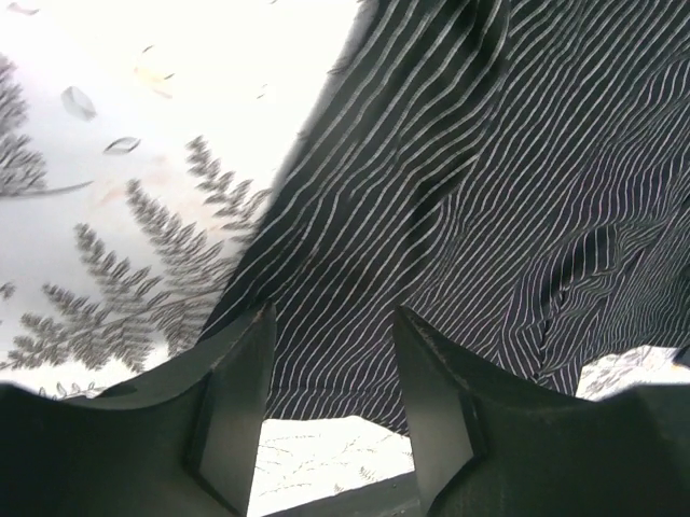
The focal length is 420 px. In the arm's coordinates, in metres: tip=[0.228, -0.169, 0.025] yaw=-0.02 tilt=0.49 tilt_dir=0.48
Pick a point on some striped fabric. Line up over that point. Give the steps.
Striped fabric: pixel (490, 178)
Going straight down, the gripper lands at: (321, 296)
Error right in the picture: about 0.065 m
Error up in the picture: about 0.036 m
Picture right, in the arm's axes = (cos(yaw), sin(yaw)) = (cos(-0.02), sin(-0.02)) = (1.000, -0.020)
Picture up, in the arm's axes = (-sin(yaw), cos(yaw)) = (0.020, 1.000)
Move = error right * picture right + error up * picture up = 0.065 * (1.000, -0.020) + 0.036 * (0.020, 1.000) = (0.066, 0.035) m
Goal = tip + move = (0.228, -0.169) + (0.066, 0.035) = (0.294, -0.134) m
Length of the move = sqrt(0.066^2 + 0.035^2) = 0.075 m
Lined up to begin with (within 0.02 m)? 0.075 >= 0.02, so no
